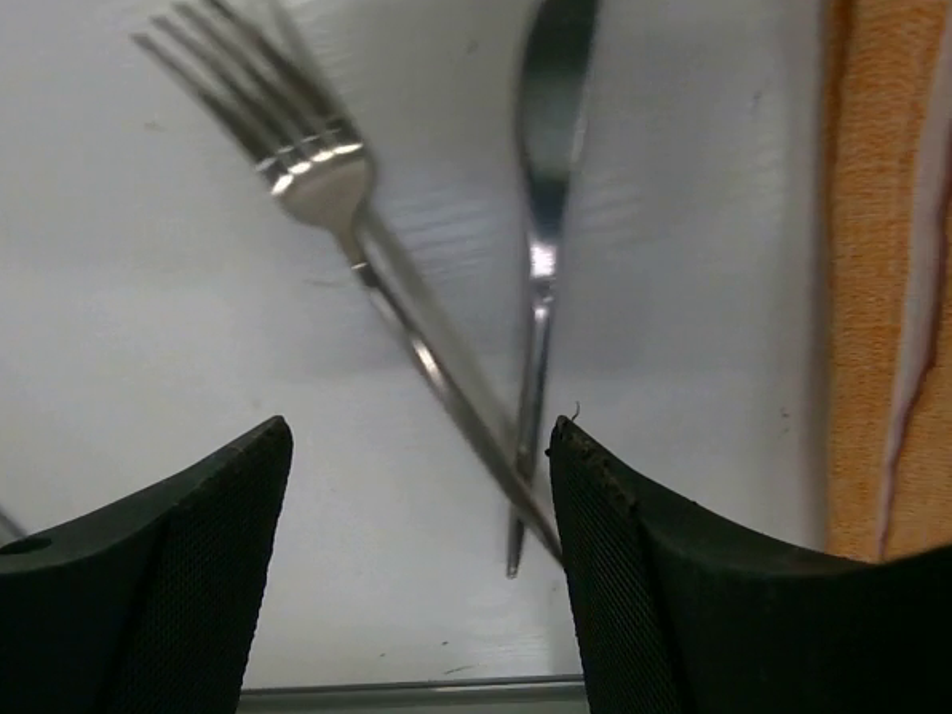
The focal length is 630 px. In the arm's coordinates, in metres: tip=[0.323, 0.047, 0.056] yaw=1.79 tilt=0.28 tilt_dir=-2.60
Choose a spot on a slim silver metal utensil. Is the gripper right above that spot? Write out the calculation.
Slim silver metal utensil: pixel (556, 58)
Where the gripper would land: (434, 325)
Error right in the image: about 0.028 m
Error up in the image: about 0.074 m
Image right, in the arm's axes = (cos(yaw), sin(yaw)) = (cos(1.79), sin(1.79)) = (-0.217, 0.976)
Image up, in the arm's axes = (-sin(yaw), cos(yaw)) = (-0.976, -0.217)
Move = error right * image right + error up * image up = 0.028 * (-0.217, 0.976) + 0.074 * (-0.976, -0.217) = (-0.078, 0.011) m
Goal = tip + move = (0.323, 0.047) + (-0.078, 0.011) = (0.245, 0.058) m
Length of the move = sqrt((-0.078)^2 + 0.011^2) = 0.079 m
Lined up (within 0.02 m)? 0.079 >= 0.02, so no
